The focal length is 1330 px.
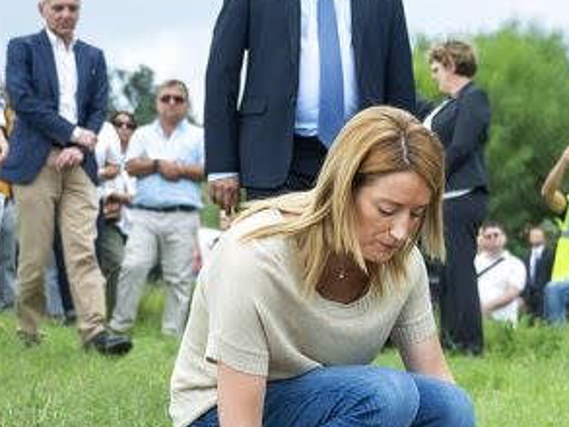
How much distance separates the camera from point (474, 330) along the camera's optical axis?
9.13 meters

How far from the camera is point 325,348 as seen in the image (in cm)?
380

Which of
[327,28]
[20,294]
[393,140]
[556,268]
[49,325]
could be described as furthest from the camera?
[556,268]

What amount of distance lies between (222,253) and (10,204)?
858 cm

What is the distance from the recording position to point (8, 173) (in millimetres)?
8349

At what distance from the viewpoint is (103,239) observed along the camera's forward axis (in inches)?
477

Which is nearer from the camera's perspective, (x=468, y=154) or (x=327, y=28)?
(x=327, y=28)

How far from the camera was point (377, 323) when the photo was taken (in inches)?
150

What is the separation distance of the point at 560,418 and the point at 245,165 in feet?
6.43

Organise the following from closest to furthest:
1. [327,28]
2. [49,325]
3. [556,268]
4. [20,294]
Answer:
[327,28], [20,294], [49,325], [556,268]

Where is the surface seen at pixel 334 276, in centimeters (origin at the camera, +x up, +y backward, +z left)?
(-18, -371, -14)

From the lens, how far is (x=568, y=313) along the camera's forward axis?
40.0ft

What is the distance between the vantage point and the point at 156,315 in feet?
39.8

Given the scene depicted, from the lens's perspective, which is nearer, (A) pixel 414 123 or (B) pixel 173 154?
(A) pixel 414 123

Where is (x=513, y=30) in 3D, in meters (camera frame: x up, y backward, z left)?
(6.31, -46.83, -7.87)

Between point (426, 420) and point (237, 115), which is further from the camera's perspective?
point (237, 115)

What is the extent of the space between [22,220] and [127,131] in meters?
4.62

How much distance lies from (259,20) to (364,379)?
2.27 m

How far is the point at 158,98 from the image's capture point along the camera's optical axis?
1063cm

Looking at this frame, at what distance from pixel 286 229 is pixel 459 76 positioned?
590 cm

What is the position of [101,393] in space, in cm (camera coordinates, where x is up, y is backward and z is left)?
(-85, -623, 86)

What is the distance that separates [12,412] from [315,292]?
95.0 inches

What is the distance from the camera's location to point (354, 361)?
12.9 feet
